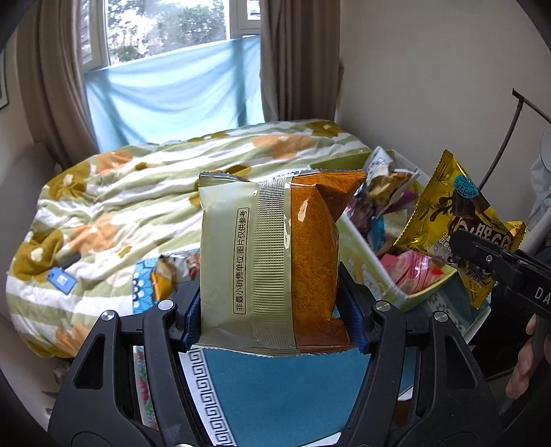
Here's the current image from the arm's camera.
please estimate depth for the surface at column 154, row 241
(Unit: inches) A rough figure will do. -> 26 inches
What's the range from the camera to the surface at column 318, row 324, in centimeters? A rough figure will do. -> 8 centimeters
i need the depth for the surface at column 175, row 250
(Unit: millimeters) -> 640 millimeters
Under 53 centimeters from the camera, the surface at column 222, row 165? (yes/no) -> no
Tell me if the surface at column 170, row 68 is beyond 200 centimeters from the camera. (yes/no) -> no
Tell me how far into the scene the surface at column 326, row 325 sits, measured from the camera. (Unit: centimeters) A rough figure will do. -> 8 centimeters
